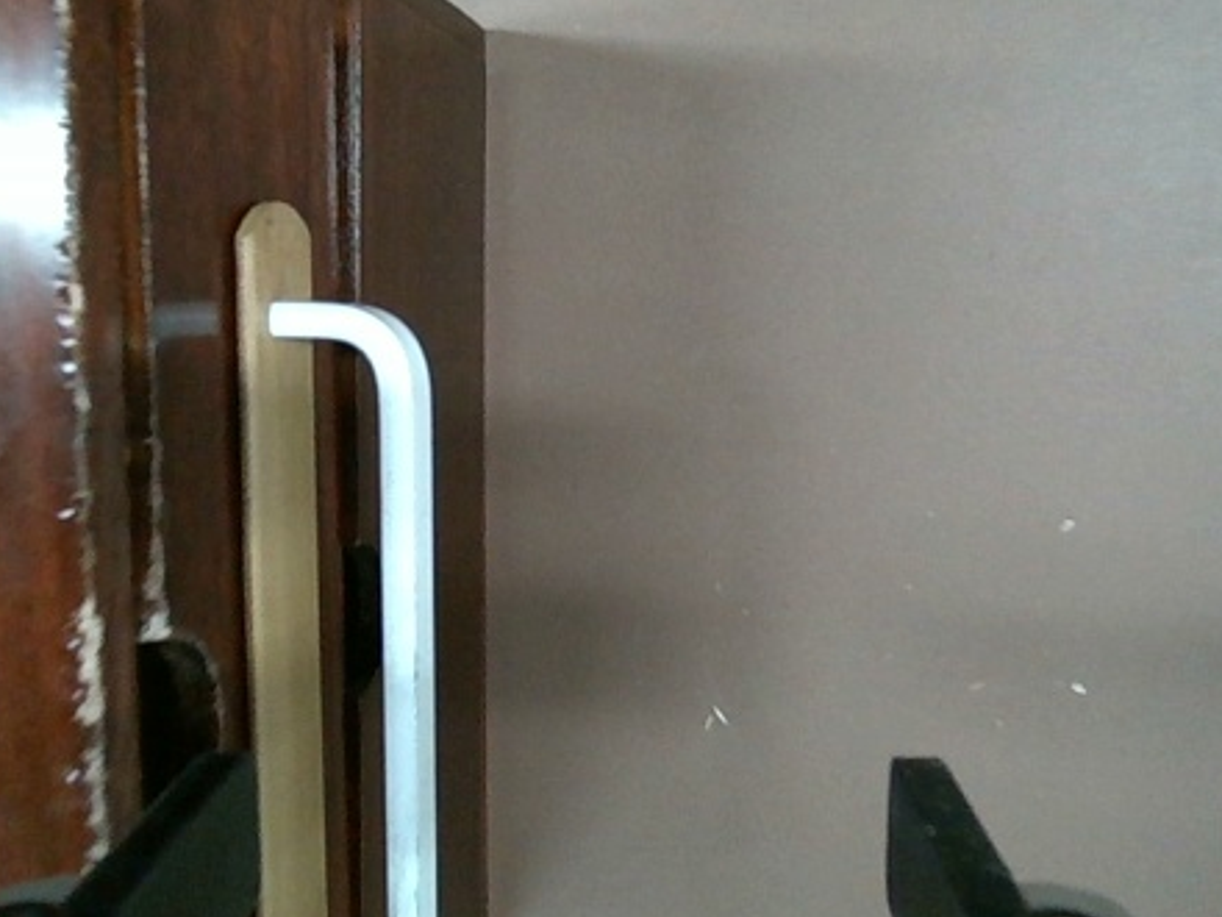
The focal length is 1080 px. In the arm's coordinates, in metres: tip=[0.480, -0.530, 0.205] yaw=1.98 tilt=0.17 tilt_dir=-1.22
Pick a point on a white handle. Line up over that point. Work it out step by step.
White handle: pixel (395, 648)
Spot straight below the gripper: (714, 537)
Gap right in the picture ≈ -0.050 m
Gap up in the picture ≈ 0.008 m, after correcting for the viewing angle (in raw pixels, the point is below the landing spot)
Picture right, in the arm's axes = (cos(yaw), sin(yaw)) = (cos(1.98), sin(1.98)) = (-0.398, 0.917)
Picture up, in the arm's axes = (-sin(yaw), cos(yaw)) = (-0.917, -0.398)
Move = gap right × picture right + gap up × picture up = -0.050 × (-0.398, 0.917) + 0.008 × (-0.917, -0.398) = (0.013, -0.049) m
New position = tip + move = (0.480, -0.530) + (0.013, -0.049) = (0.493, -0.579) m
Distance to move = √(0.013² + (-0.049)²) = 0.051 m
Lined up before the move (within 0.02 m)? 0.051 ≥ 0.02, so no
